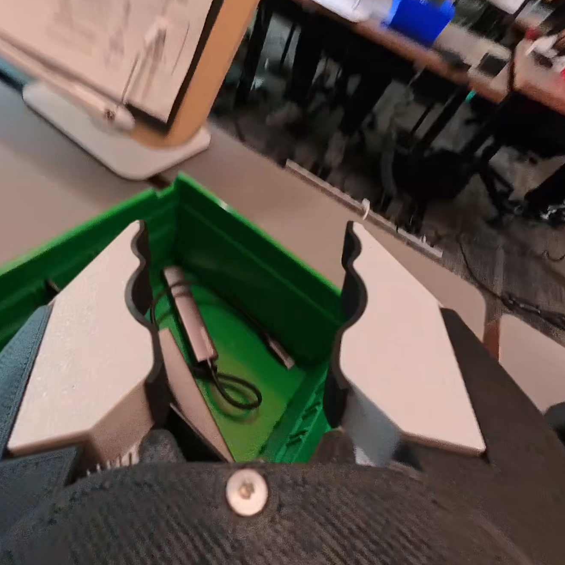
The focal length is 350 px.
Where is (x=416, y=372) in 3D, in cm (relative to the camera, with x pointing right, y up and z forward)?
(2.7, -1.8, 7.7)

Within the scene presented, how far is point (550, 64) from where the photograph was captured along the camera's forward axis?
55.71 inches

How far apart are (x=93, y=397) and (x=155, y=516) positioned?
0.088 feet

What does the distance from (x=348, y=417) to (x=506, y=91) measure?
155.6 centimetres

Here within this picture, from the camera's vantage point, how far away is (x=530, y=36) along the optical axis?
175.5 centimetres

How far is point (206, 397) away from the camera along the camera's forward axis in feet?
0.98

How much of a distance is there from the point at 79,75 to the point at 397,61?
1399 millimetres

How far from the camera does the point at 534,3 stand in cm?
301.5

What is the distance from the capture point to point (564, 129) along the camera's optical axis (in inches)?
50.60

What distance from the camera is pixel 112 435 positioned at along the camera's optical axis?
6.5cm

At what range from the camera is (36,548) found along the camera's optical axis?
44 millimetres

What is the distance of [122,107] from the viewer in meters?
0.30

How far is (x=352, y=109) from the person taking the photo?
72.60 inches

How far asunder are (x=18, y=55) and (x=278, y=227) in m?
0.33

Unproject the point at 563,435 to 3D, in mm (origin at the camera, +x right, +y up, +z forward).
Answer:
(279, -151, 401)

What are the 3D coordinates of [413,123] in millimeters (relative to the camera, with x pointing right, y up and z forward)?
(942, 1187, 2572)

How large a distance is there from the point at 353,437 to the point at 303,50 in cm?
203.0
